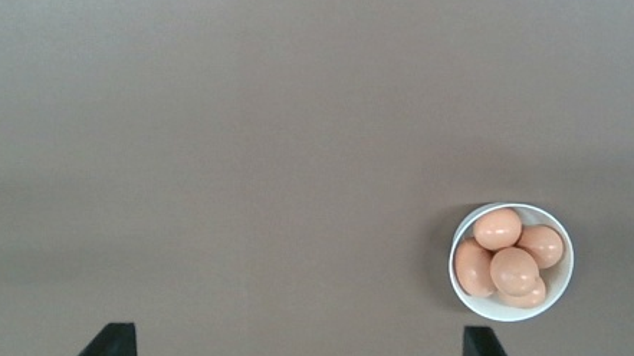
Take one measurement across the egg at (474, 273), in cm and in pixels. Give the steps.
Physical span: about 5.3 cm
Edges: (469, 238), (477, 295)
Span in the image = sqrt((477 - 469)^2 + (295 - 238)^2) = 58 px
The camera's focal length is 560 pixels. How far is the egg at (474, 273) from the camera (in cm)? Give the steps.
Distance from the camera = focal length * physical span / span in the image = 560 * 5.3 / 58 = 51.2 cm
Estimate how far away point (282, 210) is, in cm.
56.6
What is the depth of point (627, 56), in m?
0.538
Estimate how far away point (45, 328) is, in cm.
58.9
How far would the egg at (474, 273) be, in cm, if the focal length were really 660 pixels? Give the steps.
Distance from the camera = focal length * physical span / span in the image = 660 * 5.3 / 58 = 60.3 cm
